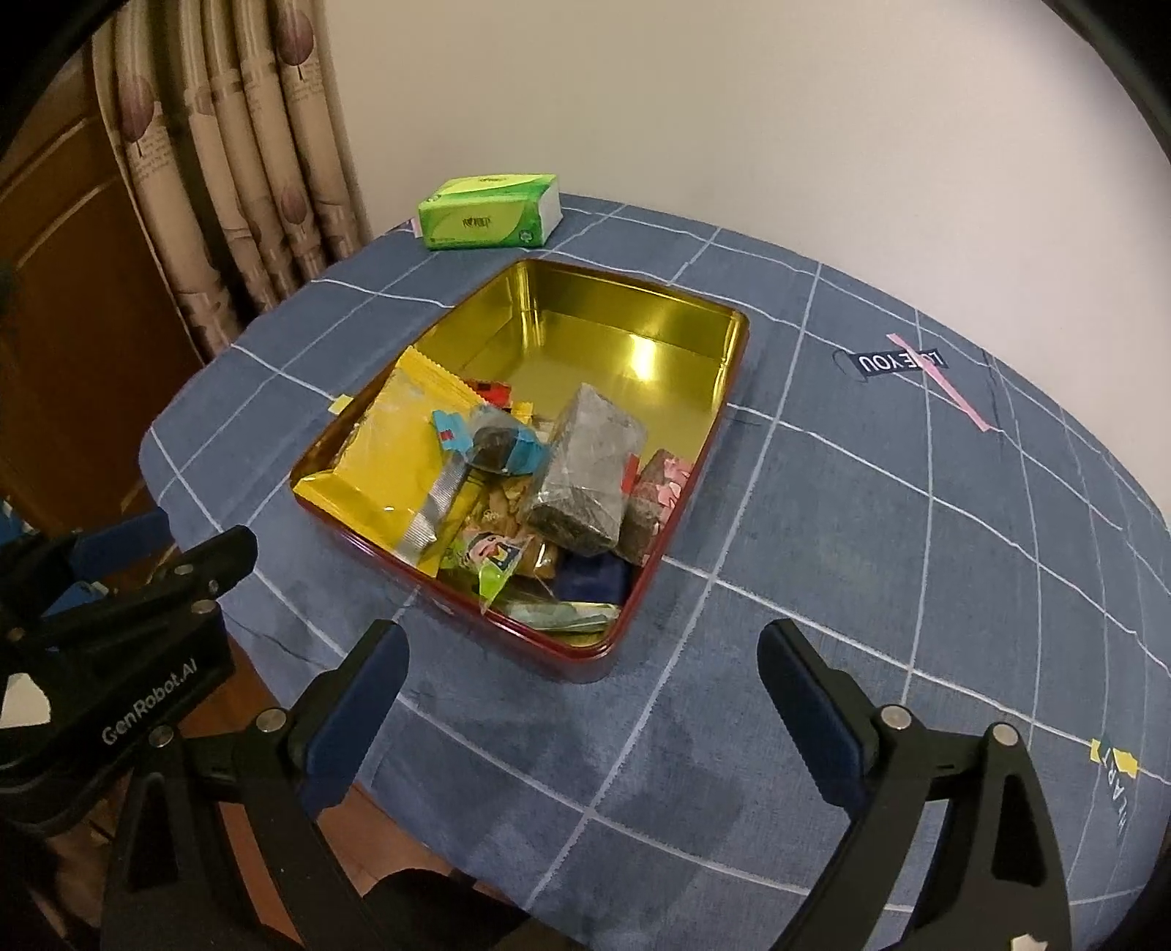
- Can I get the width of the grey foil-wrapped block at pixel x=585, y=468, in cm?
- 3.1cm.
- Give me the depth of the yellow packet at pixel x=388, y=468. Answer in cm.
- 17.6cm.
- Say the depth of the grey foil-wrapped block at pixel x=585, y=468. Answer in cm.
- 17.1cm.
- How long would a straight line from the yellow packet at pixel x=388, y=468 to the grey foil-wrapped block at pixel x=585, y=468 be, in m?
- 0.082m.
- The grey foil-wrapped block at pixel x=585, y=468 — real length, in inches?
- 2.5in.
